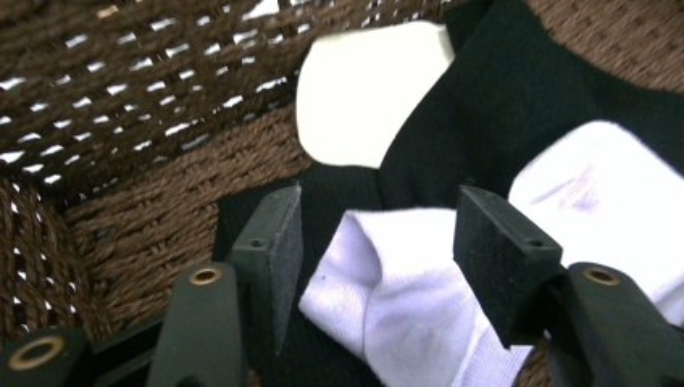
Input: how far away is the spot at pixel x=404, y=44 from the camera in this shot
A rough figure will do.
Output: Roughly 18 cm.
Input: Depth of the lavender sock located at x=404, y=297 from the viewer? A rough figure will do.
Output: Roughly 13 cm.
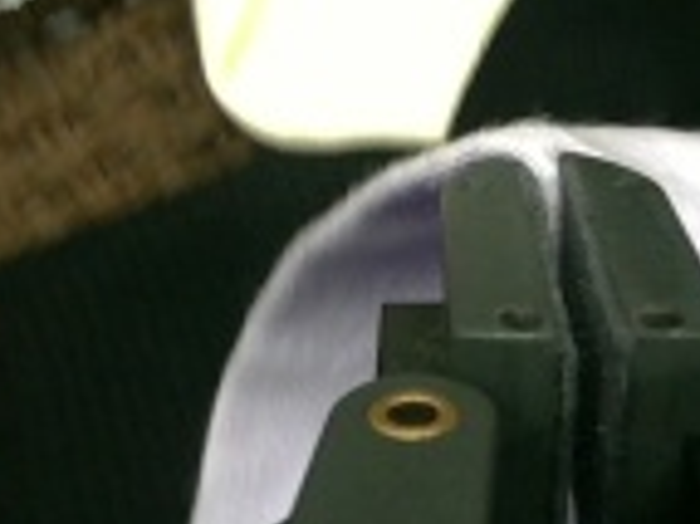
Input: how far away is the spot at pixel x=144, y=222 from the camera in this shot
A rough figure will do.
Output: Roughly 18 cm.
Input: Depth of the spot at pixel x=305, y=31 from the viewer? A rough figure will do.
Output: Roughly 18 cm.
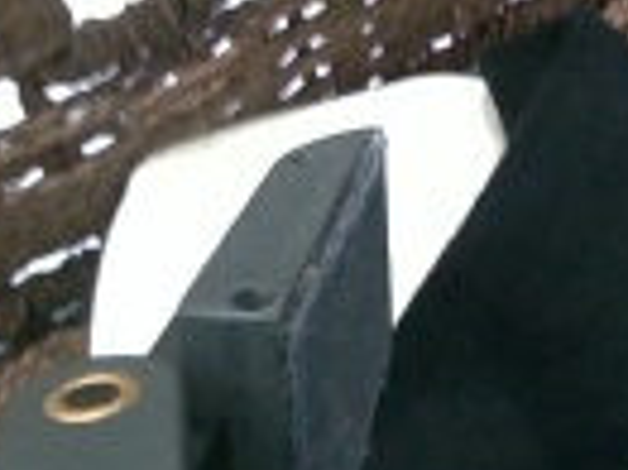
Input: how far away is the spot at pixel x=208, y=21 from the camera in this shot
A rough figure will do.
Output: Roughly 20 cm.
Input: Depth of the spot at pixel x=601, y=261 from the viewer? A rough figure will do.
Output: Roughly 17 cm.
